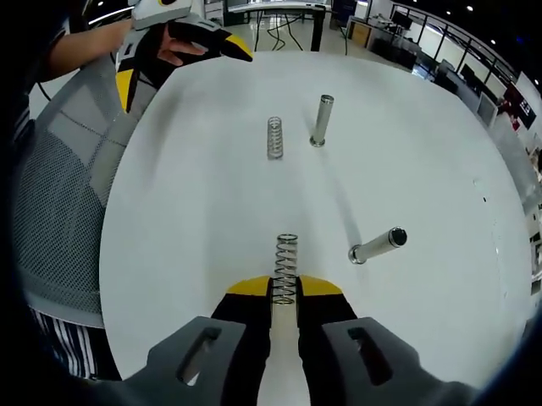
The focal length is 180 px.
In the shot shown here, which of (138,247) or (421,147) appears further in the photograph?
(421,147)

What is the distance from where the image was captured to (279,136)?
7.15 inches

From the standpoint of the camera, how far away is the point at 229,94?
0.235 metres

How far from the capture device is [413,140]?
7.82 inches

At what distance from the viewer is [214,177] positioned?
0.535 feet

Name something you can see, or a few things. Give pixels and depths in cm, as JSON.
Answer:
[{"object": "spring", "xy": [287, 263], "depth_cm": 12.7}]

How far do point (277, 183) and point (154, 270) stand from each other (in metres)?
0.137

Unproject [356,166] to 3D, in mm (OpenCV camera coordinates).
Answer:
(81, -36, 171)

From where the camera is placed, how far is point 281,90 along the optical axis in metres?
0.239

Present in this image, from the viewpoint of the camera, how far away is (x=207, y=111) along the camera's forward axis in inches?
8.46

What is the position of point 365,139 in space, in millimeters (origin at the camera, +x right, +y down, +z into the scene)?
(106, -73, 190)

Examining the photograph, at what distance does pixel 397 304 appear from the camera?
108 mm

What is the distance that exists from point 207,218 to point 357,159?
160 millimetres

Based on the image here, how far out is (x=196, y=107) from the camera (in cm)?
22.1

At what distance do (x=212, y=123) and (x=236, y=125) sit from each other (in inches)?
1.39

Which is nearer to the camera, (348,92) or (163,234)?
(163,234)

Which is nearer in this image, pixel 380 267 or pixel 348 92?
pixel 380 267

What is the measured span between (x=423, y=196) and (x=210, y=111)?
292 millimetres
